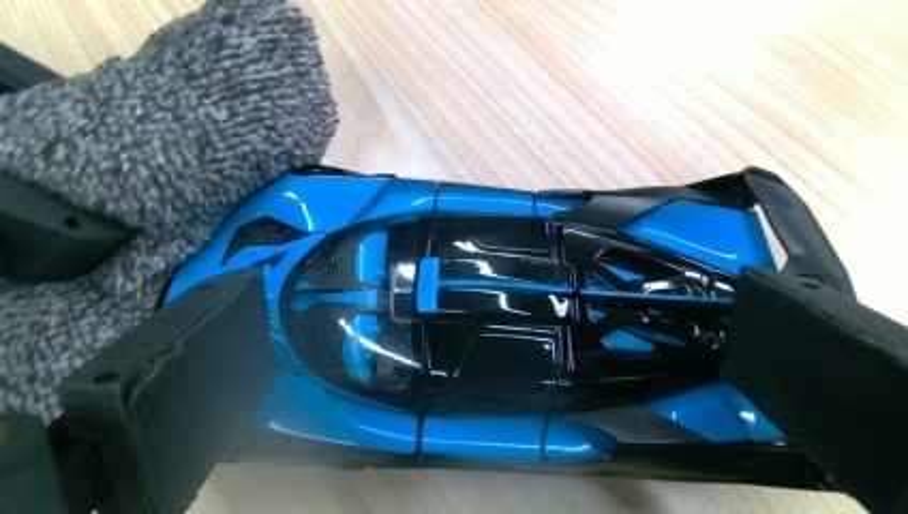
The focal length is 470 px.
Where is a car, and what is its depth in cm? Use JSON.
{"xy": [500, 320], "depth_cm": 8.9}
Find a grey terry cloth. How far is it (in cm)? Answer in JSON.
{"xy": [155, 135], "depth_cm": 9.4}
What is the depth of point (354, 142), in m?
0.149
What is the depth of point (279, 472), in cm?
10.6
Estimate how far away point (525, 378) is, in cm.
8.7
